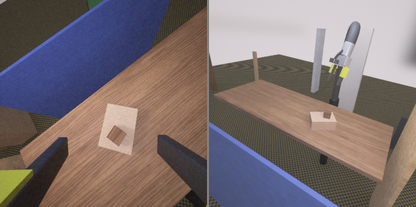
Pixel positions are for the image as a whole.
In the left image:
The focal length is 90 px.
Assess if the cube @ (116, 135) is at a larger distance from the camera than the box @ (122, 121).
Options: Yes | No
No
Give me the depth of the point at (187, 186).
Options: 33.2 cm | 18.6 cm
33.2 cm
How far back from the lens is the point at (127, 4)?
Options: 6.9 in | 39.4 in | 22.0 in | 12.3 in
22.0 in
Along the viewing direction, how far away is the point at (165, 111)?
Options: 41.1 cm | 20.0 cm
41.1 cm
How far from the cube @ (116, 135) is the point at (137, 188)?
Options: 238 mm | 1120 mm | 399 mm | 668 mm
238 mm
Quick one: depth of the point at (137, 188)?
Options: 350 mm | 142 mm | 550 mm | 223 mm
350 mm
